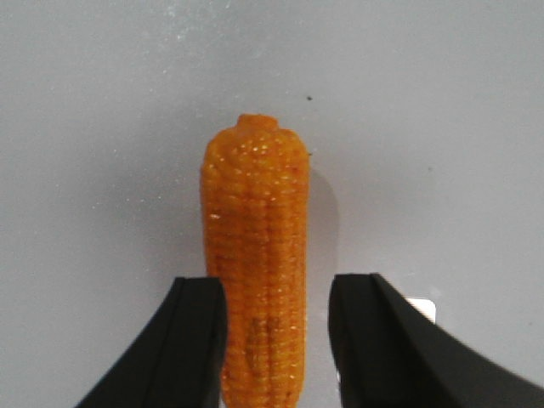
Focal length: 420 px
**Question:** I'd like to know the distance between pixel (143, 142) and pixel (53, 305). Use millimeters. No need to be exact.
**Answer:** I'd say 93 millimetres.

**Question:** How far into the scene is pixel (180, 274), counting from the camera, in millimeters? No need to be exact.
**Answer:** Looks like 205 millimetres.

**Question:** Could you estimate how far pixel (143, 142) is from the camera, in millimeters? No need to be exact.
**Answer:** About 206 millimetres.

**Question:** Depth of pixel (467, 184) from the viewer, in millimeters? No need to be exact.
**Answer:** Depth: 195 millimetres.

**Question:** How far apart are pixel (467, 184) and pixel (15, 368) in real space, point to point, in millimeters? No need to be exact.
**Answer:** Around 239 millimetres, point to point.

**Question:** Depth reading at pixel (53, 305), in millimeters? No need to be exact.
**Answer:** About 211 millimetres.

